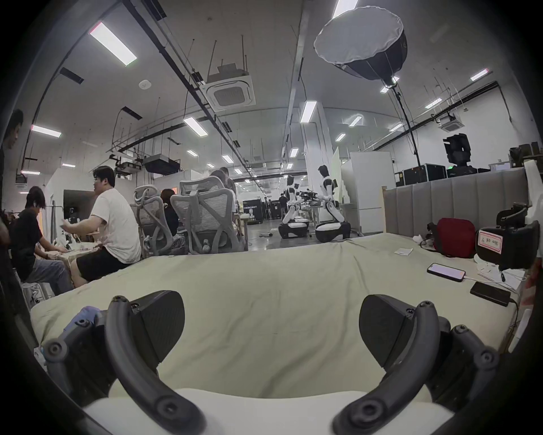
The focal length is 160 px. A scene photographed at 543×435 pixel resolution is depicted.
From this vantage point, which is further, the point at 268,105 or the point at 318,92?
the point at 268,105

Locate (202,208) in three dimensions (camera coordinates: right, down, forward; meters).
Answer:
(-0.482, -0.070, 1.059)

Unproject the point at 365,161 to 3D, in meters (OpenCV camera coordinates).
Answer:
(1.919, -1.158, 2.825)

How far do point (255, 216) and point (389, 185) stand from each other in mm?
5212

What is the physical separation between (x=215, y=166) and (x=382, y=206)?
287.19 inches

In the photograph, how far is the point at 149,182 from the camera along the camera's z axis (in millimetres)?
5640

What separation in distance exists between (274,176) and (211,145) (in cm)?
323.1

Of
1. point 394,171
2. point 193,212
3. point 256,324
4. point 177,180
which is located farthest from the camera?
point 177,180

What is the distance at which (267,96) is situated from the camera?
4.469 m

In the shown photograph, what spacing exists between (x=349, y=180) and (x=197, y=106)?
4.719 m

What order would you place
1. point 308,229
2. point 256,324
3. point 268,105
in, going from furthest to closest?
point 268,105, point 308,229, point 256,324

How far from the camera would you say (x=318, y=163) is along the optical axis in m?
5.631

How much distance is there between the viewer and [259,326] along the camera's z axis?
33.0cm

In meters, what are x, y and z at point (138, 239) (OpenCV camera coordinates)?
(-1.132, 0.182, 1.054)

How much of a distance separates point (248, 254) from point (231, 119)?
6.405 m

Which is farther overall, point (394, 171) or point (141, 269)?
point (394, 171)

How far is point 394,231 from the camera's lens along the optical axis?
97.3 centimetres

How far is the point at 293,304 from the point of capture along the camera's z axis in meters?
0.417

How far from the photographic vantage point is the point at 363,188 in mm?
2887

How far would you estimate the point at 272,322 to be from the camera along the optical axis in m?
0.341

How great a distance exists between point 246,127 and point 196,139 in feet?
7.223

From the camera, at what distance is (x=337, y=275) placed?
1.830ft

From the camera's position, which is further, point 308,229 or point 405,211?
point 308,229
